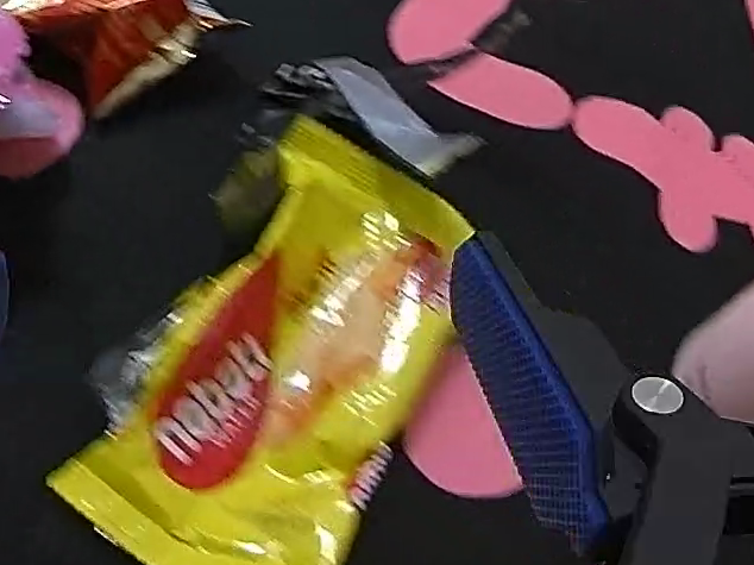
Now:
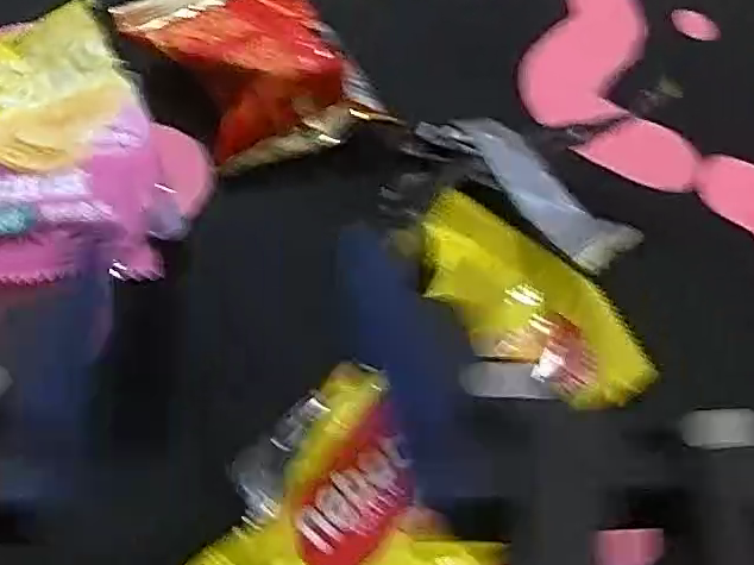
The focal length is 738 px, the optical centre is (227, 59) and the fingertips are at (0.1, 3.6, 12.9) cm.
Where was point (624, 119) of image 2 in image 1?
[483, 55]
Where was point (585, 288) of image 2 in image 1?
[441, 207]
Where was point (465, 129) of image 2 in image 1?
[324, 67]
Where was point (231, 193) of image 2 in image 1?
[104, 135]
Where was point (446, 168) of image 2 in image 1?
[306, 105]
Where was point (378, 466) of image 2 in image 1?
[234, 378]
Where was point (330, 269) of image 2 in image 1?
[187, 191]
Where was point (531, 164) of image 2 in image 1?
[385, 95]
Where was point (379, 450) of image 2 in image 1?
[234, 361]
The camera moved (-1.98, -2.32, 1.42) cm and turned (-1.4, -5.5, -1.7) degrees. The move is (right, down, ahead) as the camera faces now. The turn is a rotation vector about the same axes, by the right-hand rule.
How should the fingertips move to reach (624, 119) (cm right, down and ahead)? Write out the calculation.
In image 1: (483, 55)
Lens distortion: too large to triangulate
Depth by eye ≈ 24.5 cm
Right of the camera ≈ 14.8 cm
Down from the camera ≈ 2.2 cm
Offset = (right, down, depth) - fingertips = (14.8, 2.2, 24.5) - (0.1, 3.6, 12.9) = (14.7, -1.4, 11.6) cm
Is that point where the fingertips would close? no
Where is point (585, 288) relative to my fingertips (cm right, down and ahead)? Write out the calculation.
In image 1: (441, 207)
Lens distortion: too large to triangulate
Depth by eye ≈ 17.7 cm
Right of the camera ≈ 9.8 cm
Down from the camera ≈ 6.2 cm
Offset = (right, down, depth) - fingertips = (9.8, 6.2, 17.7) - (0.1, 3.6, 12.9) = (9.7, 2.6, 4.8) cm
Is that point where the fingertips would close? no
